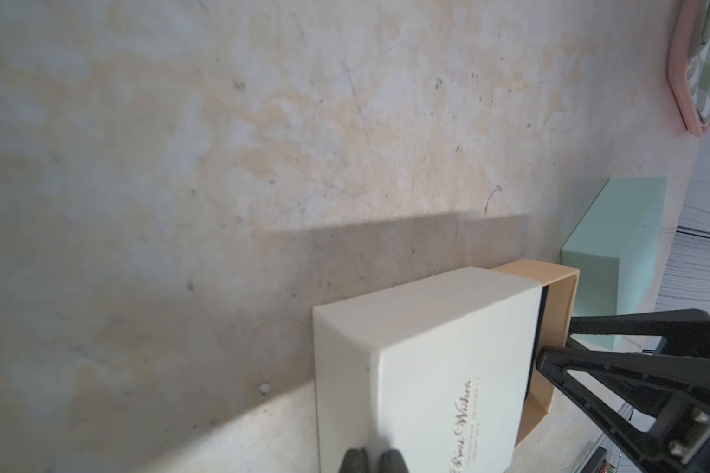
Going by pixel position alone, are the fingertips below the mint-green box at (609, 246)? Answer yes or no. yes
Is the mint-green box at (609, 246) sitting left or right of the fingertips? right
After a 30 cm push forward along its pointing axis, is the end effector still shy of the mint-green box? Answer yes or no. no
